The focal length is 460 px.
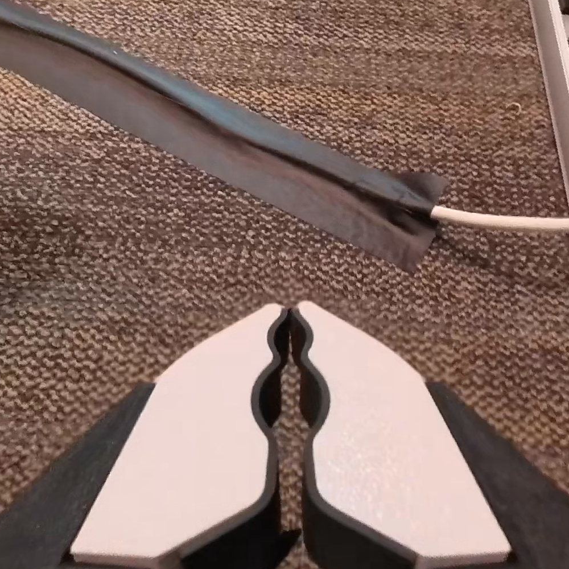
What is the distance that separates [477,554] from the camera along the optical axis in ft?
0.19

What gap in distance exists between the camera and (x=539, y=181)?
1.328ft

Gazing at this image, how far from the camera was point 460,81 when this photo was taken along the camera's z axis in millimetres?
465

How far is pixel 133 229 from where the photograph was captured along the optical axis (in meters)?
0.38

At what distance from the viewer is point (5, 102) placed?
455 mm

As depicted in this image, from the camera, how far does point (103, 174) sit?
0.41m

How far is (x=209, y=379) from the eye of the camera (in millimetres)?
95

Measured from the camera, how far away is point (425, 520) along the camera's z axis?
0.210ft
